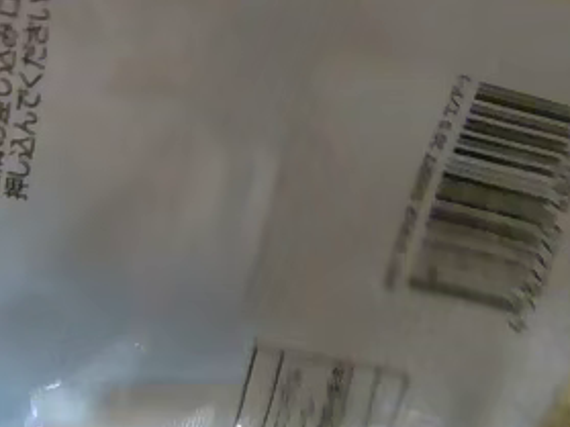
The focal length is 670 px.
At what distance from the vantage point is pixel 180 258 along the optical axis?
0.078 meters

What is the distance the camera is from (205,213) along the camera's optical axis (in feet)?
0.252

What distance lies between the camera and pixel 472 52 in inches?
2.95

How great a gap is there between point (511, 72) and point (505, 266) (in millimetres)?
23

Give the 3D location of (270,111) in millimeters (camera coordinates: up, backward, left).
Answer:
(11, -75, 2)

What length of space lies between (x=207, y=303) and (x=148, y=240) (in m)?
0.011

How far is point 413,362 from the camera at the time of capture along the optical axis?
83mm

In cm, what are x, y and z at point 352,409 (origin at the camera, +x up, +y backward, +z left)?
(-2.5, -8.4, -0.8)

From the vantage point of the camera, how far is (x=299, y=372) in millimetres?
82

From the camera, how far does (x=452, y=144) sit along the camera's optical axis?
7.7 centimetres

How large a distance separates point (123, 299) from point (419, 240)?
1.43 inches

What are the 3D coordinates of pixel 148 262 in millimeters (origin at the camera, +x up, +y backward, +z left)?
(-6, -78, 16)

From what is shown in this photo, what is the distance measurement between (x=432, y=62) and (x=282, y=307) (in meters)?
0.033

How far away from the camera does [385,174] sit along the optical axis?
0.077 m

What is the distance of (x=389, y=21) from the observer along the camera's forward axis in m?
0.073

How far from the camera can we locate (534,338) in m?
0.085

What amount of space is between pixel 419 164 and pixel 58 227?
42mm
